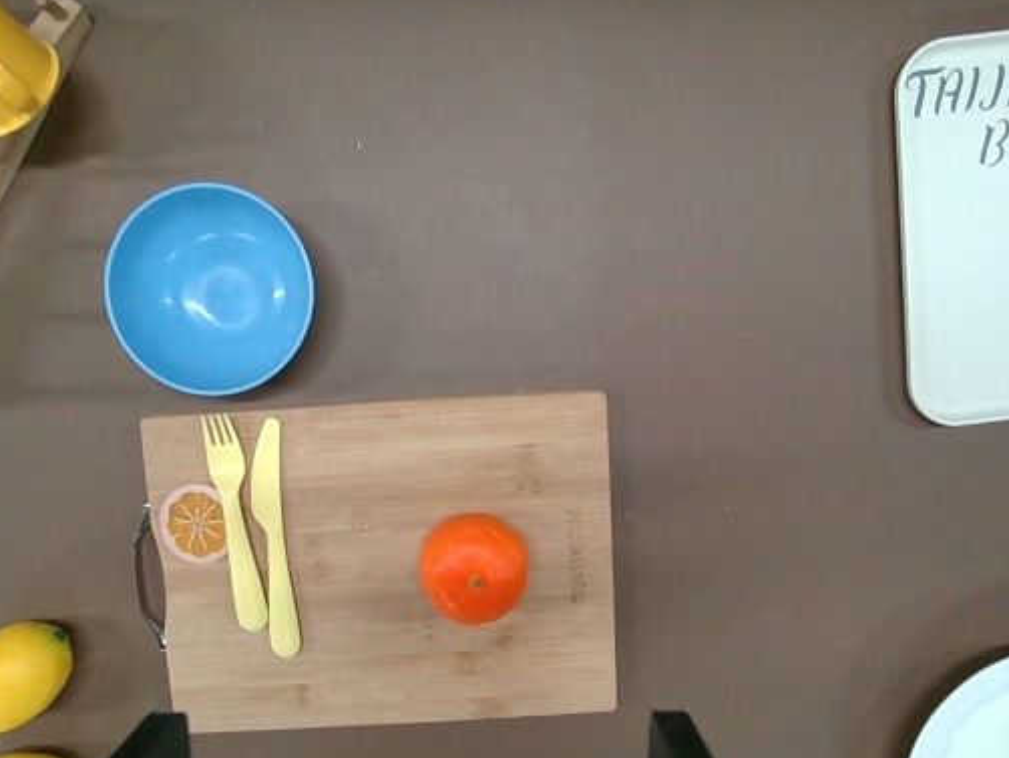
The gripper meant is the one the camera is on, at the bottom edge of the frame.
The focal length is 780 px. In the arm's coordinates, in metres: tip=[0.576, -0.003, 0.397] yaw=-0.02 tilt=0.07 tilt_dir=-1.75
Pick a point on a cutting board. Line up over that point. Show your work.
Cutting board: at (376, 471)
Where the gripper would land: (462, 437)
Offset right in the picture ≈ -0.062 m
Offset up in the picture ≈ -0.023 m
Picture right, in the arm's axes = (cos(yaw), sin(yaw)) = (cos(-0.02), sin(-0.02)) = (1.000, -0.020)
Picture up, in the arm's axes = (-sin(yaw), cos(yaw)) = (0.020, 1.000)
Move = offset right × picture right + offset up × picture up = -0.062 × (1.000, -0.020) + (-0.023) × (0.020, 1.000) = (-0.062, -0.022) m
New position = tip + move = (0.576, -0.003) + (-0.062, -0.022) = (0.514, -0.025) m
Length of the move = √((-0.062)² + (-0.022)²) = 0.066 m
Lined up already (within 0.02 m)? 0.066 ≥ 0.02, so no
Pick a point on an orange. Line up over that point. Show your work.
Orange: at (475, 555)
Where the gripper would land: (462, 437)
Offset right in the picture ≈ 0.007 m
Offset up in the picture ≈ -0.069 m
Picture right, in the arm's axes = (cos(yaw), sin(yaw)) = (cos(-0.02), sin(-0.02)) = (1.000, -0.020)
Picture up, in the arm's axes = (-sin(yaw), cos(yaw)) = (0.020, 1.000)
Move = offset right × picture right + offset up × picture up = 0.007 × (1.000, -0.020) + (-0.069) × (0.020, 1.000) = (0.006, -0.069) m
New position = tip + move = (0.576, -0.003) + (0.006, -0.069) = (0.582, -0.072) m
Length of the move = √(0.006² + (-0.069)²) = 0.069 m
Lined up already (within 0.02 m)? 0.069 ≥ 0.02, so no
